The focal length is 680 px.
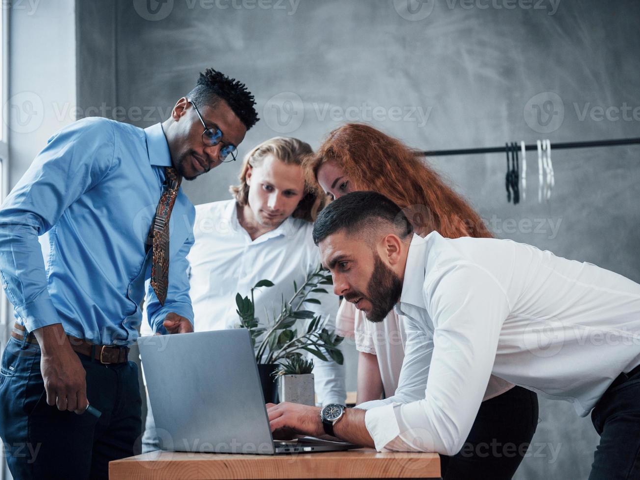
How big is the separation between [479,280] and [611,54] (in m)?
3.17

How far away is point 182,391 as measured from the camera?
51.7 inches

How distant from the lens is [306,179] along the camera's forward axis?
248 centimetres

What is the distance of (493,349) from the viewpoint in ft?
4.17

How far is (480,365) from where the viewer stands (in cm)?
124

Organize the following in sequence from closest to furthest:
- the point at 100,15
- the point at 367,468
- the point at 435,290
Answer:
the point at 367,468
the point at 435,290
the point at 100,15

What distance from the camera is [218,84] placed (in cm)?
202

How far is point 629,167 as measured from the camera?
153 inches

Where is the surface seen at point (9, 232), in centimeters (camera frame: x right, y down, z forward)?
(-66, -2, 145)

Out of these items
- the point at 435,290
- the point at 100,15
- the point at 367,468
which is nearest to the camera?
the point at 367,468

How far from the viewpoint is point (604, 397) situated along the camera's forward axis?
1.44 meters

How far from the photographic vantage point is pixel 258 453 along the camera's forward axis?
1.21 meters

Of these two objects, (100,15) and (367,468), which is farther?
(100,15)

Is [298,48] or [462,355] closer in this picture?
[462,355]

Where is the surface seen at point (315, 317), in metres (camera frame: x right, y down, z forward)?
(-0.02, 0.25, 2.23)

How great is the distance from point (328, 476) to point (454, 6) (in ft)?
11.6

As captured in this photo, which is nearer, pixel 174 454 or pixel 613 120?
pixel 174 454

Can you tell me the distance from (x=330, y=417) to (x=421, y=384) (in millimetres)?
364

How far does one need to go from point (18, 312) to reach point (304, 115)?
2763 millimetres

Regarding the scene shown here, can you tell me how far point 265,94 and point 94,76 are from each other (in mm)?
1024

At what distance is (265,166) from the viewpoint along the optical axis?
2.76 metres

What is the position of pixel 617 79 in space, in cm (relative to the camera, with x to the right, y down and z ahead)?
(171, -92, 391)

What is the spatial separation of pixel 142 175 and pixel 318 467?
1035 millimetres
